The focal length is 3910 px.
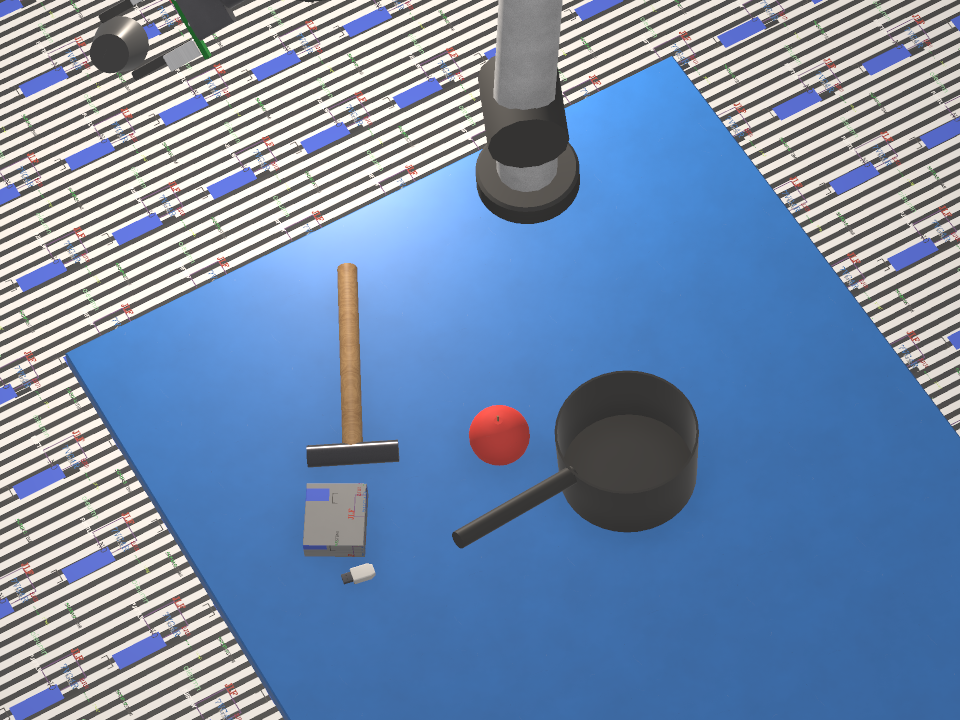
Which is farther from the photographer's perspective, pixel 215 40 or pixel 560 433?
pixel 215 40

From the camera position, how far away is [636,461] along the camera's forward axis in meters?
4.684

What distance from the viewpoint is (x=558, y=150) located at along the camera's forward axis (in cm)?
477.0

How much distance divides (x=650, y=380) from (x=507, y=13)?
468 millimetres

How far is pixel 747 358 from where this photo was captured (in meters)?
4.759

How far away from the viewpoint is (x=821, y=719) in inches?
176.82

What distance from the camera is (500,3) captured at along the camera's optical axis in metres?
4.589

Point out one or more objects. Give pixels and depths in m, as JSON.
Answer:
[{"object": "box", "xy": [335, 520], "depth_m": 4.633}, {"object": "pot", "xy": [614, 457], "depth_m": 4.688}]

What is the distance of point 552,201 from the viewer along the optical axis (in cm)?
485.6

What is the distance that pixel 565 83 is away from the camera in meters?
5.827

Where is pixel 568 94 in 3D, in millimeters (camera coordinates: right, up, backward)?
(132, 395, -5816)

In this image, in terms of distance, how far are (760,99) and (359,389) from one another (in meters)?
1.266

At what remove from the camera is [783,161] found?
5.731m

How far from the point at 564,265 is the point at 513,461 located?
303mm

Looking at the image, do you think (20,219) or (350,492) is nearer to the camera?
(350,492)

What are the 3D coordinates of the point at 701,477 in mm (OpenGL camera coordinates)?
(265, -140, -4672)

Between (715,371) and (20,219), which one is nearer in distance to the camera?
(715,371)

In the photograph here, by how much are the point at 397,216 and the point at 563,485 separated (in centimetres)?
50.5
